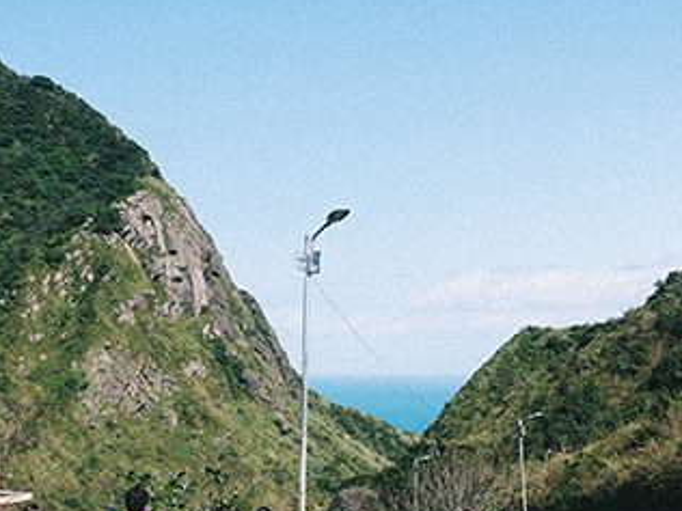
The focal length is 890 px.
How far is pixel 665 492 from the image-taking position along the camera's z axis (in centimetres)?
4529

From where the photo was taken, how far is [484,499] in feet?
138

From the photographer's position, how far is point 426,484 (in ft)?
152

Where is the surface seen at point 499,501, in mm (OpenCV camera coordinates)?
(9674, 15170, 55321)

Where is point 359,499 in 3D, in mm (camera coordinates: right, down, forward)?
(1191, 17048, 62151)

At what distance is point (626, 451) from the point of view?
64.7m

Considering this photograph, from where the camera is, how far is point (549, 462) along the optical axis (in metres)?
78.8

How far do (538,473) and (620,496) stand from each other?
18.1 meters

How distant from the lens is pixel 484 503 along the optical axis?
42126 millimetres

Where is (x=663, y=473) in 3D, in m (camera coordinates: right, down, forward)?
(16.36, 11.13, 46.31)

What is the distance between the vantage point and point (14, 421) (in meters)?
62.9

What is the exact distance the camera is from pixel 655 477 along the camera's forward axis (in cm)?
4829

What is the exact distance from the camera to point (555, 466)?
73.4 meters
